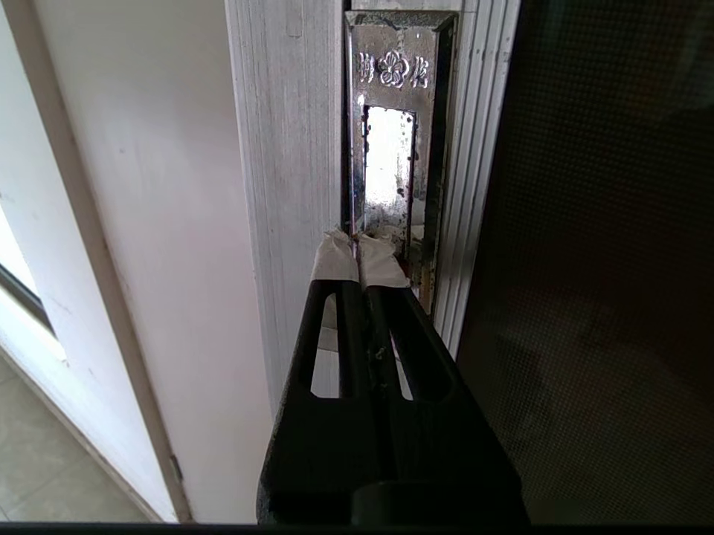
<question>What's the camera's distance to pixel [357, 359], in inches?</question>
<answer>3.6 in</answer>
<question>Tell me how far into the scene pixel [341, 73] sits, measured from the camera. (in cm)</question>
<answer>12.9 cm</answer>
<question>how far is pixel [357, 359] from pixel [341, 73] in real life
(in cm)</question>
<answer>7.9 cm</answer>
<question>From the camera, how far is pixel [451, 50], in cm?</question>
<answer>11.3 cm</answer>
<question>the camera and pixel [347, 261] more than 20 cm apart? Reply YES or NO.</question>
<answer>NO</answer>
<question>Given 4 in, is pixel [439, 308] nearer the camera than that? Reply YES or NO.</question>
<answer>NO</answer>
